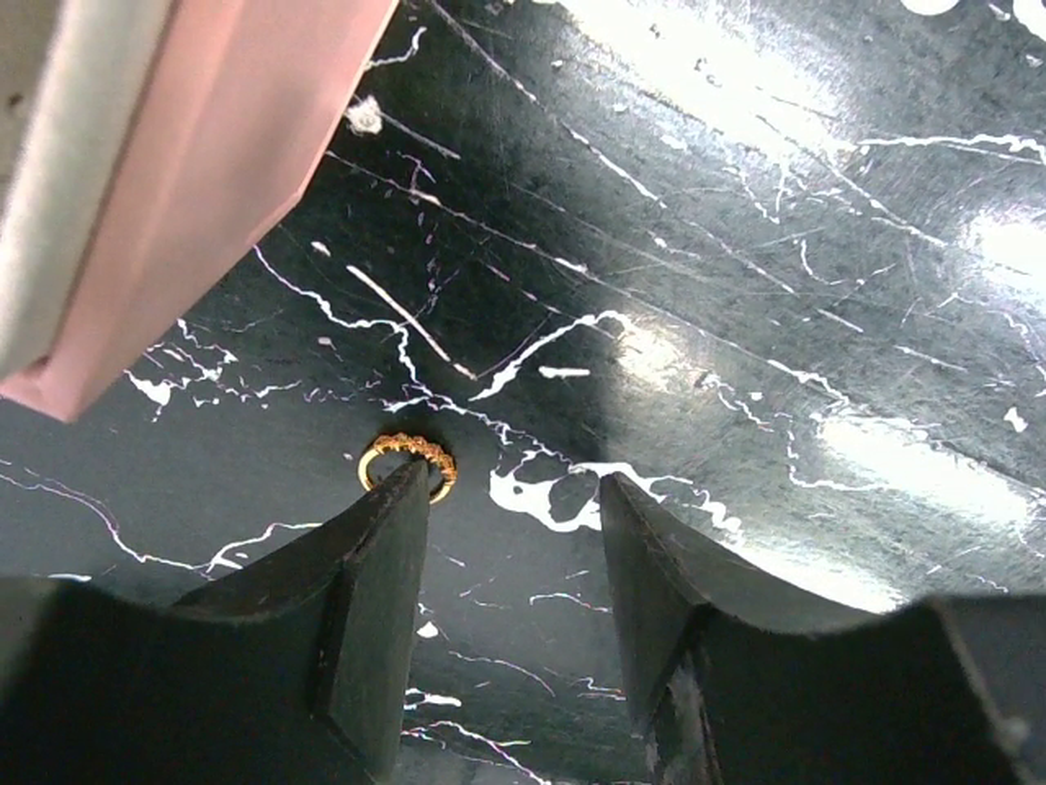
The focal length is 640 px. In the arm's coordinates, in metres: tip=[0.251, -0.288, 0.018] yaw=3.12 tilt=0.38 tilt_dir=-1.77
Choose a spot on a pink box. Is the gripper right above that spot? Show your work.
Pink box: at (213, 164)
Spot straight below the gripper: (515, 464)
Gap right in the image: about -0.030 m
Gap up in the image: about 0.080 m
Image right, in the arm's axes = (cos(yaw), sin(yaw)) = (cos(3.12), sin(3.12)) = (-1.000, 0.022)
Image up, in the arm's axes = (-sin(yaw), cos(yaw)) = (-0.022, -1.000)
Move = gap right * image right + gap up * image up = -0.030 * (-1.000, 0.022) + 0.080 * (-0.022, -1.000) = (0.028, -0.081) m
New position = tip + move = (0.251, -0.288) + (0.028, -0.081) = (0.279, -0.369) m
Distance to move = sqrt(0.028^2 + (-0.081)^2) = 0.086 m
Lined up (within 0.02 m)? 0.086 >= 0.02, so no
